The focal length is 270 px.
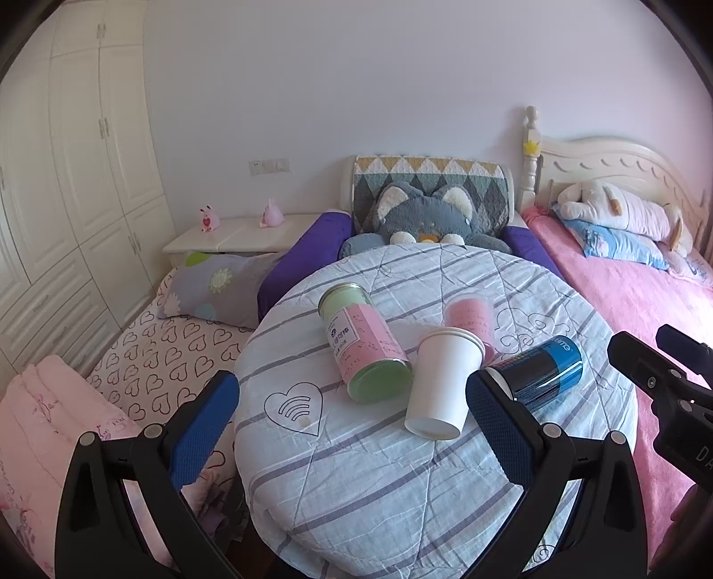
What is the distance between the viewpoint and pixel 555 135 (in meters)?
0.852

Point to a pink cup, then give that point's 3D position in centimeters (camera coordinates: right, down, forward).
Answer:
[470,316], at (13.4, 2.6, 28.6)

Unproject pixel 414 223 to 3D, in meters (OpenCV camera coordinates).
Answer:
(0.230, -0.254, 0.957)

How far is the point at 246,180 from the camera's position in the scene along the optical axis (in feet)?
4.612

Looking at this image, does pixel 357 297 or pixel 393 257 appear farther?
pixel 393 257

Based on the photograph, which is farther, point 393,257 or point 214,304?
point 214,304

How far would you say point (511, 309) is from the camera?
361mm

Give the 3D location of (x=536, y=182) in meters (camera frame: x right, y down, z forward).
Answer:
(0.878, -0.523, 1.005)

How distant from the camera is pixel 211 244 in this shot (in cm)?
128.8

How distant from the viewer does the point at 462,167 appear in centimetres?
100.7

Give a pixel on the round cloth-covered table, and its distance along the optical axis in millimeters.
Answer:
[401, 481], 194 millimeters

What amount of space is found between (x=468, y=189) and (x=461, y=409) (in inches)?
39.76

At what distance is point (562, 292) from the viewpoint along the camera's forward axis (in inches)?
14.81

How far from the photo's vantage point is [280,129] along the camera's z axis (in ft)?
3.916

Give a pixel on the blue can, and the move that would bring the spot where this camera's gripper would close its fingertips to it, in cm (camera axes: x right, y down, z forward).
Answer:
[542, 370], offset (18.1, 3.8, 7.5)

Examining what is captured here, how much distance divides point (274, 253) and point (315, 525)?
108.4cm

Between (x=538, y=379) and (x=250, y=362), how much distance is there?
1.061ft

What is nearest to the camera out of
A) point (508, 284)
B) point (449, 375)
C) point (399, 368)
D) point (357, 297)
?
point (449, 375)

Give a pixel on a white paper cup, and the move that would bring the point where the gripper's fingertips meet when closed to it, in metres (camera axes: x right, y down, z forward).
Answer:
(441, 385), offset (0.079, 0.045, 0.088)

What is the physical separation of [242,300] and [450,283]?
817mm

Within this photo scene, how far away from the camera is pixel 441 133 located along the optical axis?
1035 mm

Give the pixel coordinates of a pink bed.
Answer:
[633,303]

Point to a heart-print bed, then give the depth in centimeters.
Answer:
[170,352], 92.3 centimeters
